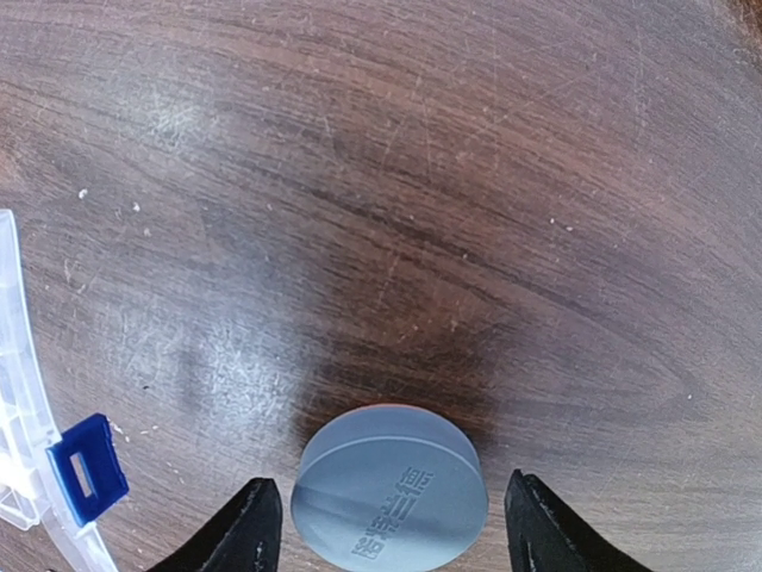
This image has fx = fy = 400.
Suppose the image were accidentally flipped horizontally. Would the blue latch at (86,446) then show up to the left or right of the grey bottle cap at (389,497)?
Right.
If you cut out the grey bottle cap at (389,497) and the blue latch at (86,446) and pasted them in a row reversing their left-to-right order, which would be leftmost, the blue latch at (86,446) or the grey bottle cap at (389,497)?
The grey bottle cap.
